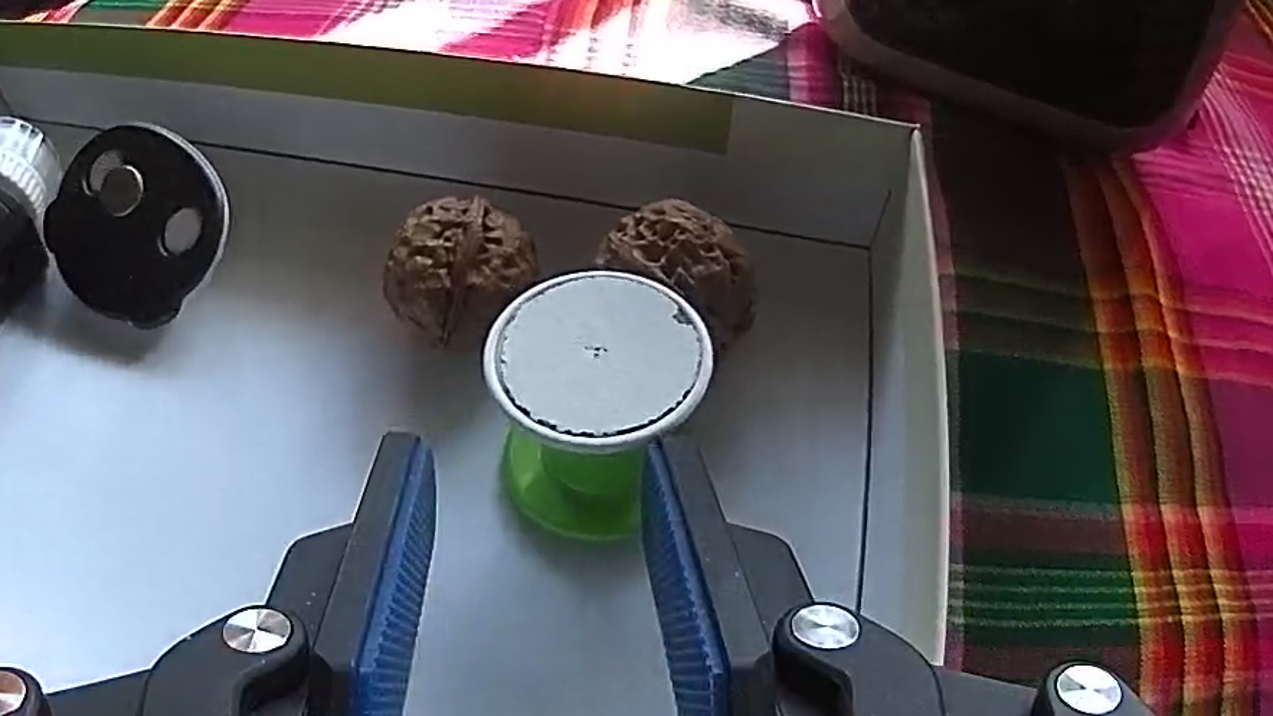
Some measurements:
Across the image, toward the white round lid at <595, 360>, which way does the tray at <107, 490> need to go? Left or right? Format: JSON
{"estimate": "right"}
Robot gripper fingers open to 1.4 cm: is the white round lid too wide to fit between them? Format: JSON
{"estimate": true}
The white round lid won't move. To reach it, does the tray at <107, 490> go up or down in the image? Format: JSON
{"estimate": "up"}
